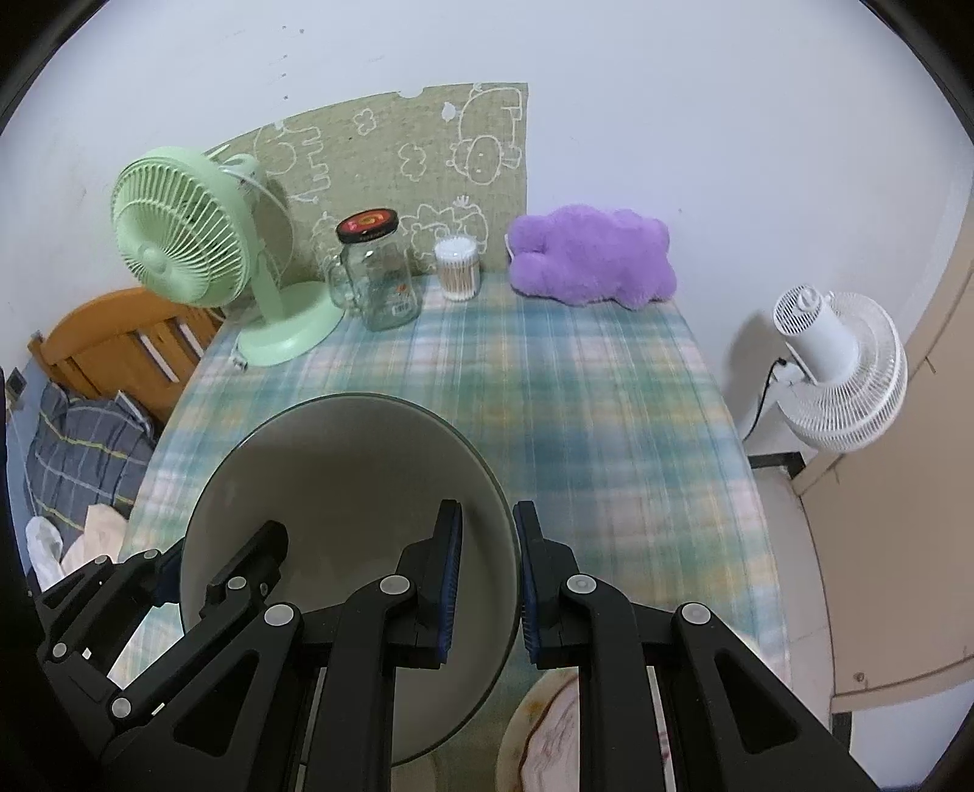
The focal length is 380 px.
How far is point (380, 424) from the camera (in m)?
0.129
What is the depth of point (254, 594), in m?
0.098
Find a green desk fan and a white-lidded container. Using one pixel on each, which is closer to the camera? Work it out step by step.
Green desk fan: at (187, 237), depth ≈ 23.4 cm
White-lidded container: at (458, 262), depth ≈ 43.1 cm
Compare the depths: 23.4 < 43.1
Answer: green desk fan
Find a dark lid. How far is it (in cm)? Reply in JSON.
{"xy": [370, 223], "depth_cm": 35.4}
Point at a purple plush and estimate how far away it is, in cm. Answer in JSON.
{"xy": [576, 254], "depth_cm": 41.8}
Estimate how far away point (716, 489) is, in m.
0.299
